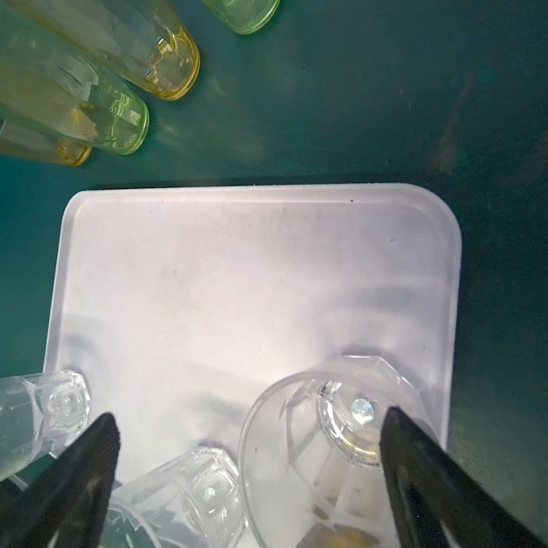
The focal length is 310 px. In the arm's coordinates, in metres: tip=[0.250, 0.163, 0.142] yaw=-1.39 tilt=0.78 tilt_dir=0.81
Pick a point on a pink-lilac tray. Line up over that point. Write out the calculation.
Pink-lilac tray: at (253, 284)
Going straight down, the gripper lands at: (289, 391)
Gap right in the image ≈ -0.061 m
Gap up in the image ≈ 0.047 m
Image right, in the arm's axes = (cos(yaw), sin(yaw)) = (cos(-1.39), sin(-1.39)) = (0.180, -0.984)
Image up, in the arm's axes = (-sin(yaw), cos(yaw)) = (0.984, 0.180)
Move = gap right * image right + gap up * image up = -0.061 * (0.180, -0.984) + 0.047 * (0.984, 0.180) = (0.035, 0.068) m
Target = tip + move = (0.250, 0.163) + (0.035, 0.068) = (0.285, 0.231) m
Distance to move = sqrt(0.035^2 + 0.068^2) = 0.076 m
Lined up before moving (within 0.02 m)? 0.076 >= 0.02, so no
